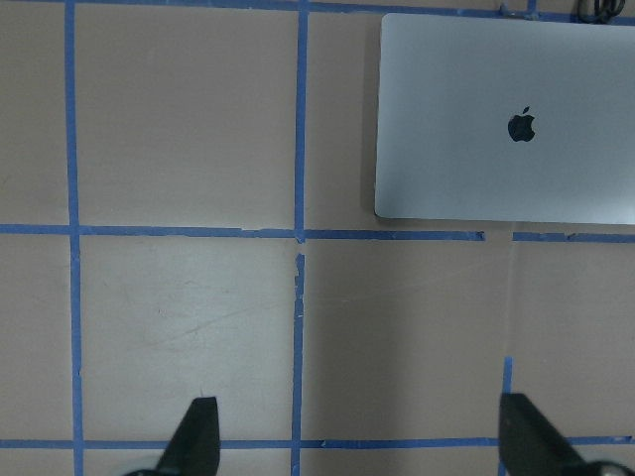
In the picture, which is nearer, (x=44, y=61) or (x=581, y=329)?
(x=44, y=61)

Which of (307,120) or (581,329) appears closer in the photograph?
(307,120)

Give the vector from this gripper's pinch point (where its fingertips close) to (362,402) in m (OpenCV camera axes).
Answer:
(0.036, 0.126, 0.361)

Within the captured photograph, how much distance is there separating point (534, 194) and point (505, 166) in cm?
4.5

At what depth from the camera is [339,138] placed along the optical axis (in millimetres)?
497

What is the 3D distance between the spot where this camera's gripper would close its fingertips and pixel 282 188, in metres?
0.360

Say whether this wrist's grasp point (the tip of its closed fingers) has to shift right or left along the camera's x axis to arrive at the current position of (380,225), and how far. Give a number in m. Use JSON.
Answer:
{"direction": "right", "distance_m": 0.054}

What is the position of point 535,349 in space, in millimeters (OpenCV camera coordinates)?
(246, 126, 526)

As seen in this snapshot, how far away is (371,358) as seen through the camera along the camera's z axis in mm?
517

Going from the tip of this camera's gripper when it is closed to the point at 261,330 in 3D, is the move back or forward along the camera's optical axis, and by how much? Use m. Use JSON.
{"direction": "forward", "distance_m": 0.349}

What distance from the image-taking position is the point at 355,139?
19.58 inches

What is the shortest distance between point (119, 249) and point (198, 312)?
109mm

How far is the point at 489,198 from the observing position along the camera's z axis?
1.640ft

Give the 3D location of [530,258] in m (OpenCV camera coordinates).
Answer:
(0.236, 0.021, 0.517)

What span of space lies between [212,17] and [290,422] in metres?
0.447

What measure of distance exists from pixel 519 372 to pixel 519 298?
3.36 inches

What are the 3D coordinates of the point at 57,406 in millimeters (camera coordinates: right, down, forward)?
(-289, 183, 504)

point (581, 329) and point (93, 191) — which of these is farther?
point (581, 329)

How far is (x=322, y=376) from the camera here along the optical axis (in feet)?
1.694

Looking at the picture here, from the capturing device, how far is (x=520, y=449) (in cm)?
13.0

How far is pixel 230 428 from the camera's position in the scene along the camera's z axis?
51.6cm

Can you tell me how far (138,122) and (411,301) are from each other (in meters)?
0.353

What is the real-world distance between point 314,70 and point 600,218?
354 millimetres

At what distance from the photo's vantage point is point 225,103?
19.21 inches

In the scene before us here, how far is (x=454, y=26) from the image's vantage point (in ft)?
1.588
